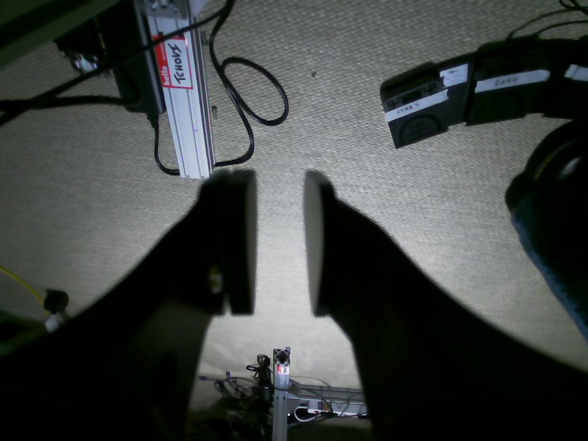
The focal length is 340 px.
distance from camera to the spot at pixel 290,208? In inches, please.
31.4 inches
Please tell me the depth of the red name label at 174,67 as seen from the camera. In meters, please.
0.522 meters
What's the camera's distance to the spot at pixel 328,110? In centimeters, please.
62.4 centimeters
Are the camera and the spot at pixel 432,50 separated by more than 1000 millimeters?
no
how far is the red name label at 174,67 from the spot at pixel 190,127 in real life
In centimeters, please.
10.5 centimeters
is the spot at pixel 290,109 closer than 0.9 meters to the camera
yes
